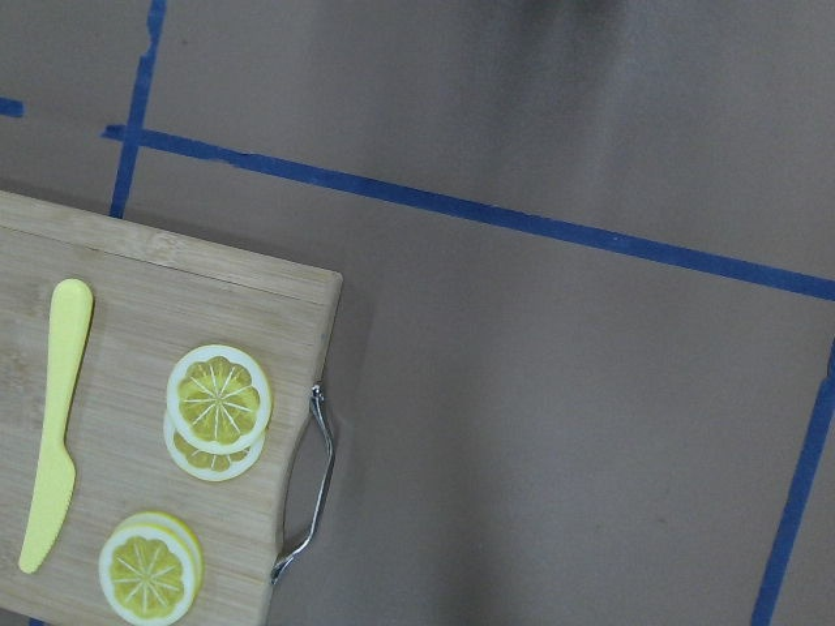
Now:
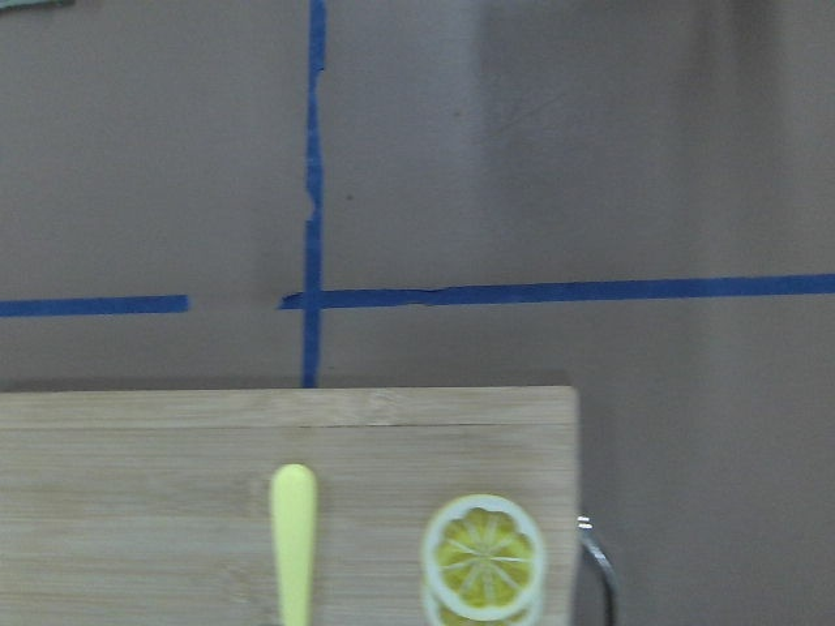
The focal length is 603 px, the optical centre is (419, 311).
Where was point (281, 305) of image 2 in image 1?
[104, 133]
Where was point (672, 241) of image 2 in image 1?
[471, 160]
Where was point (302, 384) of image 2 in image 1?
[108, 211]
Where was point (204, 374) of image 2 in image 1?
[26, 182]
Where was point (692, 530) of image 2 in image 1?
[414, 424]
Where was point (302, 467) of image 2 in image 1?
[82, 284]
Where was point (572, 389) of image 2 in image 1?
[334, 274]
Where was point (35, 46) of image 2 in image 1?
out of view
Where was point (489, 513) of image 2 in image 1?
[230, 363]
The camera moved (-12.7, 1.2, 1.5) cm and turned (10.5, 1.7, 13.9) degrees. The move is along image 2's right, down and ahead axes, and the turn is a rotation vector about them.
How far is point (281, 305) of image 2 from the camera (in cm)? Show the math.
Same point in image 1: (104, 133)
Lens distortion: small
Without the rotation = (104, 133) rotated by (-10.5, -1.7, -13.9) degrees = (69, 326)
Shift in x = 69 − 281 = -212 px
Pixels from centre = 69 − 419 = -350 px
Depth = (focal length × move right − pixels from centre × move ahead) ÷ shift = (603 × (-12.7) − (-350) × 1.5) ÷ (-212) = (-7658.1 − (-525)) ÷ (-212) = -7133.1 ÷ (-212) = 33.6 cm
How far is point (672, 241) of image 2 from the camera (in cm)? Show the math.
Same point in image 1: (471, 160)
Lens distortion: small
Without the rotation = (471, 160) rotated by (-10.5, -1.7, -13.9) degrees = (428, 267)
Shift in x = 428 − 672 = -244 px
Pixels from centre = 428 − 419 = 9 px
Depth = (focal length × move right − pixels from centre × move ahead) ÷ shift = (603 × (-12.7) − 9 × 1.5) ÷ (-244) = (-7658.1 − 13.5) ÷ (-244) = -7671.6 ÷ (-244) = 31.4 cm
